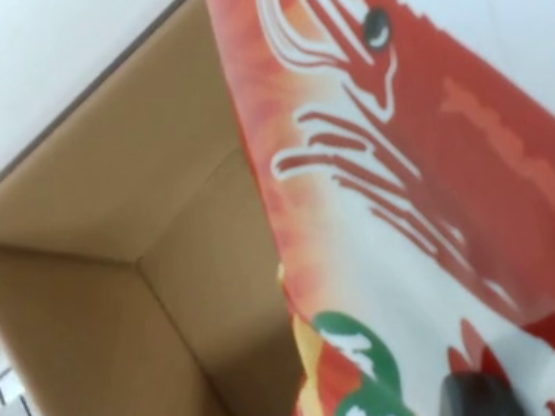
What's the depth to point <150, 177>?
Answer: Roughly 19.0 inches.
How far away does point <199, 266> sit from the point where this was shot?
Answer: Roughly 20.8 inches.
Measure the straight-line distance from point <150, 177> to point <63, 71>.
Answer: Roughly 3.4 inches.
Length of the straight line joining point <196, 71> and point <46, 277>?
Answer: Roughly 4.8 inches.
